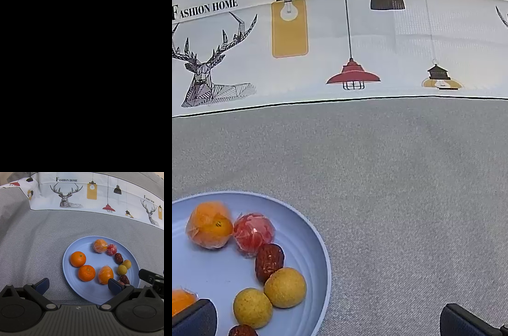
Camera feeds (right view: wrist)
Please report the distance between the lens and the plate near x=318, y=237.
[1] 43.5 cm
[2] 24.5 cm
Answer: 2
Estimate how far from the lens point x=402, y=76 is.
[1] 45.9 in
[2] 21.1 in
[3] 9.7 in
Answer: 2
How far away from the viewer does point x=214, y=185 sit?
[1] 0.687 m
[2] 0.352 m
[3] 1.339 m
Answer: 2
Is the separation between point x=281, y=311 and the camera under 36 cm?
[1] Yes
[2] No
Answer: 1
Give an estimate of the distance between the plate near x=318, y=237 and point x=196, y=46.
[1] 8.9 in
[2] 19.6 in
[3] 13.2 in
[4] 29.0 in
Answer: 2
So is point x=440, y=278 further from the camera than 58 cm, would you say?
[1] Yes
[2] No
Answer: 2
